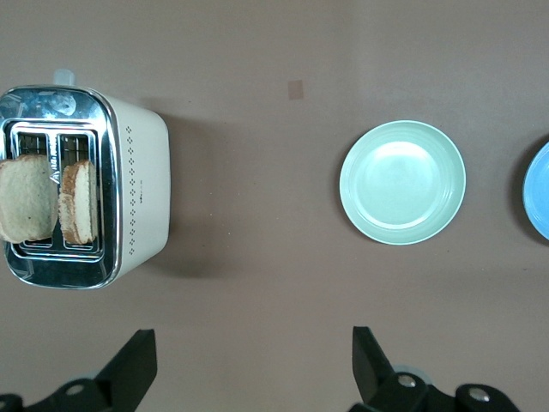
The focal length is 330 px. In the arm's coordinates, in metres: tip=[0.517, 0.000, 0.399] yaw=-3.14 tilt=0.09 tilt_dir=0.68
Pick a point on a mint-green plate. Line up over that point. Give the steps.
Mint-green plate: at (401, 182)
Where the gripper would land: (288, 211)
Error right in the picture ≈ 0.187 m
Error up in the picture ≈ 0.048 m
Picture right, in the arm's axes = (cos(yaw), sin(yaw)) = (cos(-3.14), sin(-3.14)) = (-1.000, -0.002)
Picture up, in the arm's axes = (-sin(yaw), cos(yaw)) = (0.002, -1.000)
Move = error right * picture right + error up * picture up = 0.187 * (-1.000, -0.002) + 0.048 * (0.002, -1.000) = (-0.187, -0.048) m
Goal = tip + move = (0.517, 0.000) + (-0.187, -0.048) = (0.330, -0.048) m
Length of the move = sqrt((-0.187)^2 + (-0.048)^2) = 0.193 m
Lined up already (within 0.02 m)? 0.193 >= 0.02, so no
